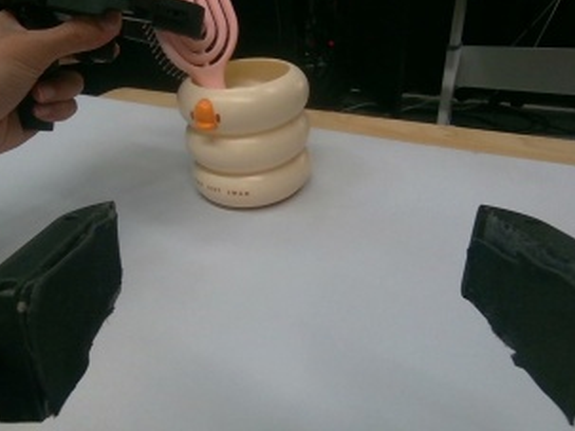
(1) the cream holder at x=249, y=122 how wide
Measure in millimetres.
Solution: roughly 94 mm
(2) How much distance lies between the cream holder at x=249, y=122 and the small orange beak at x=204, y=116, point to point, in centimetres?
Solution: Roughly 3.2 cm.
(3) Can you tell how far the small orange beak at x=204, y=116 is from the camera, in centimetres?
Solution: Approximately 28.9 cm.
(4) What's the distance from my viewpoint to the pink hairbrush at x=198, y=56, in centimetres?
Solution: About 30.7 cm from the camera.
